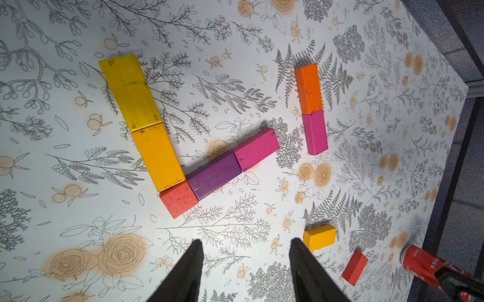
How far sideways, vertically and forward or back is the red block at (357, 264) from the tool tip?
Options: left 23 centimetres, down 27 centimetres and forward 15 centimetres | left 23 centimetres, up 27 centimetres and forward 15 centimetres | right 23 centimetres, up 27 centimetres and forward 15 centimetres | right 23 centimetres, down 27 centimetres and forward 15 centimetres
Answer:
right 23 centimetres, down 27 centimetres and forward 15 centimetres
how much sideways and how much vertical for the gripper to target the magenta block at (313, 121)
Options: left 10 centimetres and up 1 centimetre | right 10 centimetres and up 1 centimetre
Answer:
right 10 centimetres and up 1 centimetre
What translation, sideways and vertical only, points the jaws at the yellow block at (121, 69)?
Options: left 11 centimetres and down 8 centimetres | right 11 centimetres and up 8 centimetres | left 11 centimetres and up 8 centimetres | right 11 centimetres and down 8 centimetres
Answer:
left 11 centimetres and up 8 centimetres
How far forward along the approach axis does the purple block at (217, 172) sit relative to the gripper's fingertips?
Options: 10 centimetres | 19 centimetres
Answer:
10 centimetres
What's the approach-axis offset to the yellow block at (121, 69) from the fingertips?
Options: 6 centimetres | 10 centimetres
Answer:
10 centimetres
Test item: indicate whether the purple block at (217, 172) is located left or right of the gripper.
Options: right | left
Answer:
left
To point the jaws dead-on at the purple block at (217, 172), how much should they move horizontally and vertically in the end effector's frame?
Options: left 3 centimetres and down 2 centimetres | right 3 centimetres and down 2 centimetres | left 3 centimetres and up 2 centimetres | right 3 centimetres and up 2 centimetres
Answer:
left 3 centimetres and down 2 centimetres
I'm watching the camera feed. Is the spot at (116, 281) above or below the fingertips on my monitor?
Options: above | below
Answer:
below
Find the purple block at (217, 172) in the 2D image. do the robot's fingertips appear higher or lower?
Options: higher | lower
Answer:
lower
